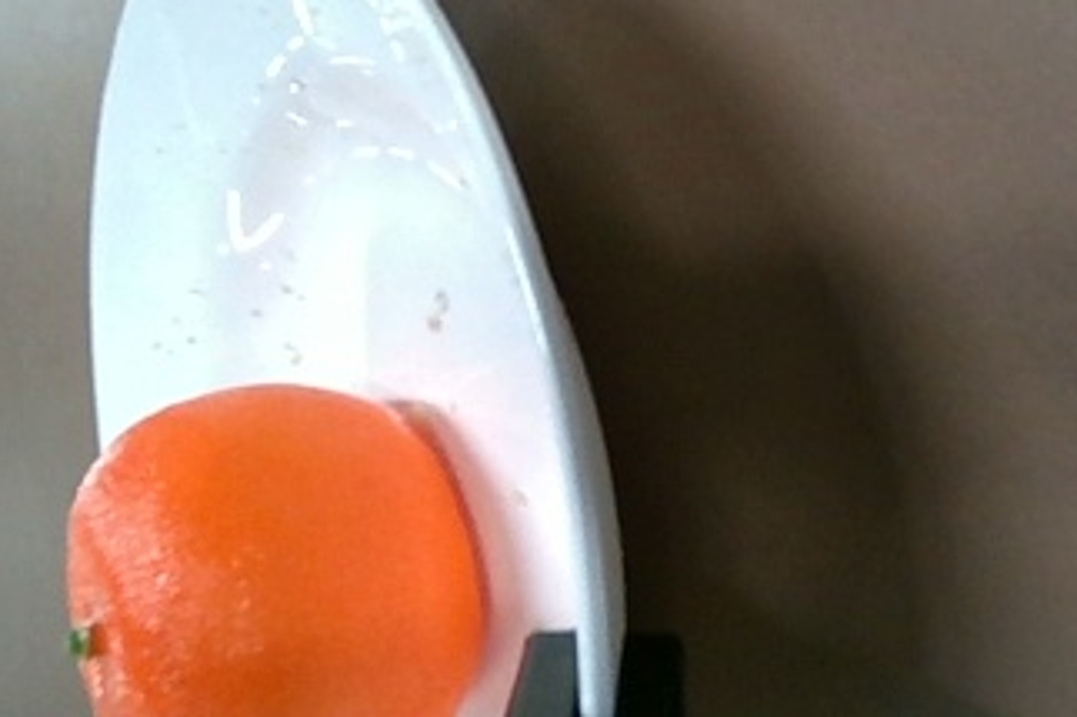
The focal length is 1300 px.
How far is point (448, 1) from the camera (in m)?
0.234
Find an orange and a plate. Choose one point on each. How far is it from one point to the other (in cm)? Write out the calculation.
Orange: pixel (271, 548), depth ≈ 19.0 cm
Plate: pixel (308, 208), depth ≈ 24.0 cm
Gap across the image ≈ 5.2 cm
Depth gap = 24.0 − 19.0 = 5.0 cm
Distance = √(gap across the image² + depth gap²) = √(5.2² + 5.0²) = 7.2 cm
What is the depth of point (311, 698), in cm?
18.6
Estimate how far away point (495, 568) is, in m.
0.207
